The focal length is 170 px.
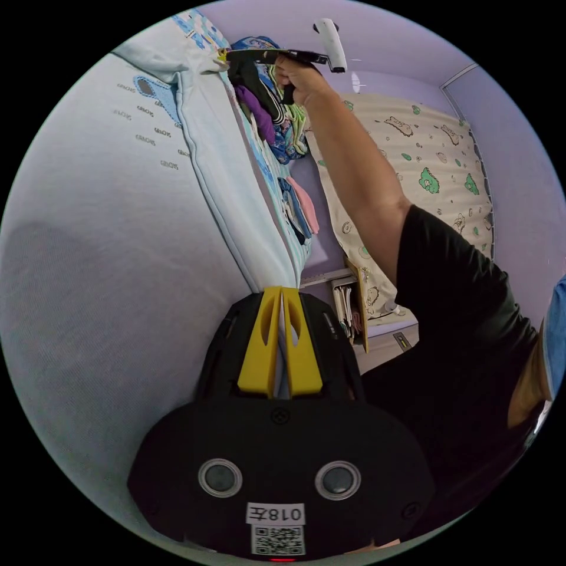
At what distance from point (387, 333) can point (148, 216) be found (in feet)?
7.026

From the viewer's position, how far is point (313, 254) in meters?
1.495

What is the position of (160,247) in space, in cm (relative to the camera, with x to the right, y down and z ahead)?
(-7.2, -2.3, 7.8)

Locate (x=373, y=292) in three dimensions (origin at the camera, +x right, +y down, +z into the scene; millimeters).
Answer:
(861, 40, 1478)

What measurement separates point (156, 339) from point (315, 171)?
1.540 meters

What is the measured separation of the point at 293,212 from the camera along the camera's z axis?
88.0 centimetres

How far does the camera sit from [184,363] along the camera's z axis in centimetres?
7.6

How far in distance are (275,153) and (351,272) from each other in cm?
102.4

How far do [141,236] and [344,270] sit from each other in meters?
1.342

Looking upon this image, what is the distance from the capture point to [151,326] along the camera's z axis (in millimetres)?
64

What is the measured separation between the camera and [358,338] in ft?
4.337

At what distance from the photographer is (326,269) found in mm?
1520

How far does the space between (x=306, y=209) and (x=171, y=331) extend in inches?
37.77

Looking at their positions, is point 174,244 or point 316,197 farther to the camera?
point 316,197

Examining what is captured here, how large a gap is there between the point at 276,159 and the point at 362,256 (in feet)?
3.533

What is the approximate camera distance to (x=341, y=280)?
3.842ft

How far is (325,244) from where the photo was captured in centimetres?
144.1

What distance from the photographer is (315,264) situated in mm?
1524

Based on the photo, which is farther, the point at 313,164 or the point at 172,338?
the point at 313,164

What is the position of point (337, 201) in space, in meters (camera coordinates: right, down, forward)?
(0.423, -0.691, 1.192)

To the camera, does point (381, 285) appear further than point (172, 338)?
Yes
